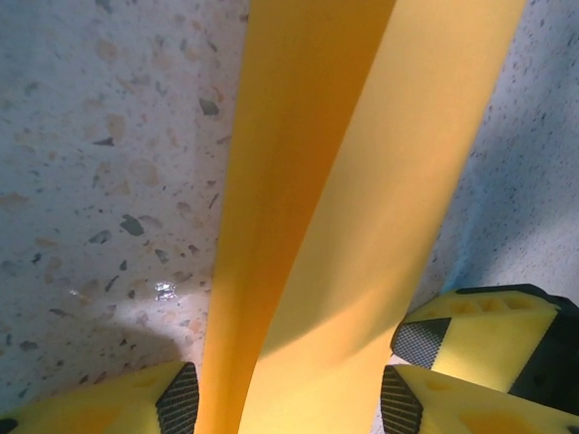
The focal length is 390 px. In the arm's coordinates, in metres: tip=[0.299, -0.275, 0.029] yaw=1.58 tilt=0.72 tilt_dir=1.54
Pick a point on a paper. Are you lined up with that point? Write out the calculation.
Paper: at (345, 199)
Going straight down, the gripper lands at: (260, 354)
Error right in the picture ≈ 0.026 m
Error up in the picture ≈ 0.037 m
Picture right, in the arm's axes = (cos(yaw), sin(yaw)) = (cos(1.58), sin(1.58)) = (-0.009, 1.000)
Picture up, in the arm's axes = (-sin(yaw), cos(yaw)) = (-1.000, -0.009)
Move = error right · picture right + error up · picture up = 0.026 · (-0.009, 1.000) + 0.037 · (-1.000, -0.009) = (-0.037, 0.026) m
Goal = tip + move = (0.299, -0.275) + (-0.037, 0.026) = (0.262, -0.249) m
Distance to move = √((-0.037)² + 0.026²) = 0.045 m
Lined up (within 0.02 m)? 0.045 ≥ 0.02, so no
